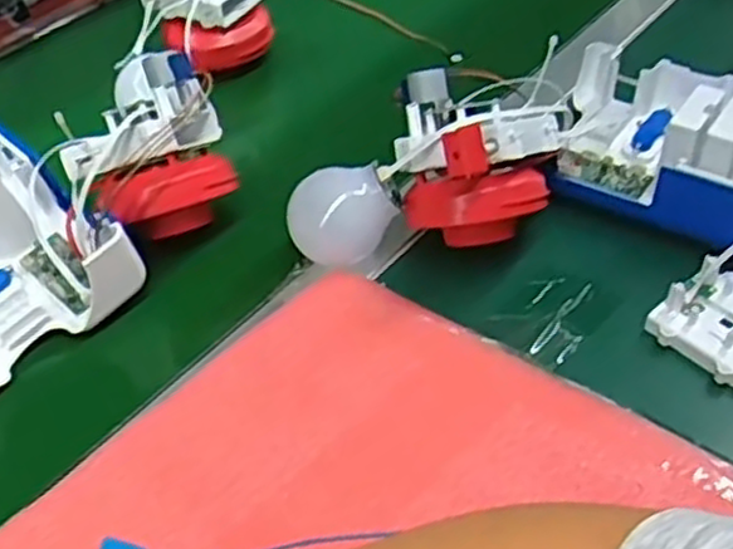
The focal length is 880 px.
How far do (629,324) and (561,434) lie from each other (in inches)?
3.72

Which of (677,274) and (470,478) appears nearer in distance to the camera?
(470,478)

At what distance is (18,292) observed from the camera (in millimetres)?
549

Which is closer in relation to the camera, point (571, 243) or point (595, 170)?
point (571, 243)

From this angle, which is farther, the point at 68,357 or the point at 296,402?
the point at 68,357

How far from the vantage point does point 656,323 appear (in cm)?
49.7

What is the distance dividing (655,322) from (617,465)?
0.11m

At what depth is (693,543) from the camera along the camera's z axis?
297mm

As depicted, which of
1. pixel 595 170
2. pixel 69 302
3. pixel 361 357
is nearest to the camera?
pixel 361 357

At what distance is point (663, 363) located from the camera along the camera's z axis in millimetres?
493

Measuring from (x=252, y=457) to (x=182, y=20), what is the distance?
40.9cm

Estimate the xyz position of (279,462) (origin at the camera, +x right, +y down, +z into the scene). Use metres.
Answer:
(-0.044, 0.096, 0.445)

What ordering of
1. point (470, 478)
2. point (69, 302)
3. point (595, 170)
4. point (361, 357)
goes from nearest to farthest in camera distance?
point (470, 478) → point (361, 357) → point (69, 302) → point (595, 170)

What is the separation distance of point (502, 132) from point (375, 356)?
0.15m

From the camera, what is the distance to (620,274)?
0.53 metres

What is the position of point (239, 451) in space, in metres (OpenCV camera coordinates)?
(-0.066, 0.092, 0.453)

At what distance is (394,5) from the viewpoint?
53.89 inches

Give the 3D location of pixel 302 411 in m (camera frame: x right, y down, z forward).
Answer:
(-0.034, 0.073, 0.468)

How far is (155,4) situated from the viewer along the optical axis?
730 millimetres

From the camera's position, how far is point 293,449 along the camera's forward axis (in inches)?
17.74

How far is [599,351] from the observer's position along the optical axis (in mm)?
499

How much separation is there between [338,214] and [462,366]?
0.404 feet

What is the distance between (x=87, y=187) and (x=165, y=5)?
25.0 cm
